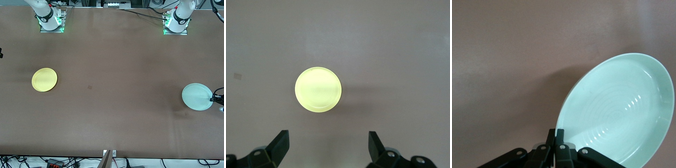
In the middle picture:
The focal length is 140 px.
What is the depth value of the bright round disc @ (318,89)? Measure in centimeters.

55.5 centimeters

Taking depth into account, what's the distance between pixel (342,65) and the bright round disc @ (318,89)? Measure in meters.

0.138 meters

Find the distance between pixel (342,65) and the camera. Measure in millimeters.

545 millimeters

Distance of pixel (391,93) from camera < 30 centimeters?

no

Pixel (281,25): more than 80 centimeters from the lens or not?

no

